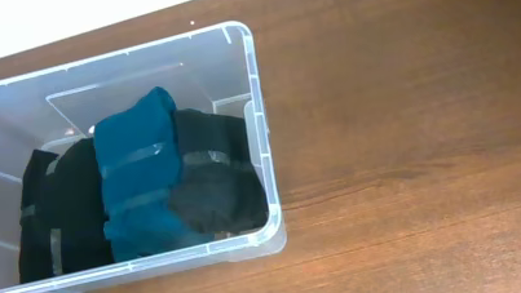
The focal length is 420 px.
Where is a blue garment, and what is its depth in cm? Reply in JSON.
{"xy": [135, 141], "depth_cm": 52.7}
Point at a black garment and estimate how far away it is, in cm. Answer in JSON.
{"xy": [217, 198], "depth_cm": 48.7}
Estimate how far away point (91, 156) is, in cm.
55.3
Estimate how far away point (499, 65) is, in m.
0.595
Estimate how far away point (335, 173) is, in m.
0.565
